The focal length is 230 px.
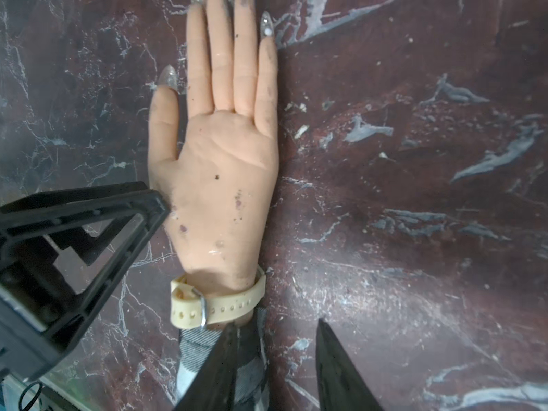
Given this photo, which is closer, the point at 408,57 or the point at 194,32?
the point at 408,57

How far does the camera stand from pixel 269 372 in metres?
0.18

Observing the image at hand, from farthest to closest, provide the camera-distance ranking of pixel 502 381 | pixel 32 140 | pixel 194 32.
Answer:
pixel 32 140
pixel 194 32
pixel 502 381

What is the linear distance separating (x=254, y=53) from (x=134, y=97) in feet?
0.47

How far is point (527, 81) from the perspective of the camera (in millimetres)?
102

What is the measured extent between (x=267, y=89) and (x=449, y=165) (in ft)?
0.35

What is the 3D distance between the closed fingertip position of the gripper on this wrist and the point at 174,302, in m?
0.07

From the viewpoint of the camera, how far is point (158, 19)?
193 millimetres

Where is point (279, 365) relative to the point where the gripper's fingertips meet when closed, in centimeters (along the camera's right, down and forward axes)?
(0.3, 6.5, 8.3)

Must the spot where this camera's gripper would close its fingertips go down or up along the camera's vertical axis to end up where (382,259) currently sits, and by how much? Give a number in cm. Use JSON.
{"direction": "up", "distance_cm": 2.0}

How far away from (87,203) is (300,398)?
0.19 meters

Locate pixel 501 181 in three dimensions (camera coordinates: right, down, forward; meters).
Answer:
(0.109, -0.011, 0.109)

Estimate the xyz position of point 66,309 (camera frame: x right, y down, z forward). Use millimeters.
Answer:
(-97, 46, 109)

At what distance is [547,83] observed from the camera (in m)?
0.10

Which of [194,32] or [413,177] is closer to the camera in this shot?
[413,177]

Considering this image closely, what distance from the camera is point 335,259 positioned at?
15.0cm

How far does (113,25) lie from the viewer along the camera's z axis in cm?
21.9

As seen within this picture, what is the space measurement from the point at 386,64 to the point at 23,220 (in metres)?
0.19

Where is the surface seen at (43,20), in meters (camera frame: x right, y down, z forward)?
(-0.275, -0.205, 0.273)

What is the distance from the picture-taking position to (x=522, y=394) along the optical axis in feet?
0.38

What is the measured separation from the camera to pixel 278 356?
0.585ft

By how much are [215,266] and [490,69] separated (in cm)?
16.8

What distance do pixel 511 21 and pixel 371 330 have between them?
0.533 ft

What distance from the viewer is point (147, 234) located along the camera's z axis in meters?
0.13

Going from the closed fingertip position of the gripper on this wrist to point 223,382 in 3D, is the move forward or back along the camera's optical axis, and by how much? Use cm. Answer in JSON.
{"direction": "back", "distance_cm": 2.5}

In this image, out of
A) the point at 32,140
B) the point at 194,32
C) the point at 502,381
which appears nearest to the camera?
the point at 502,381

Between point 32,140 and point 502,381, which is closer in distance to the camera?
point 502,381
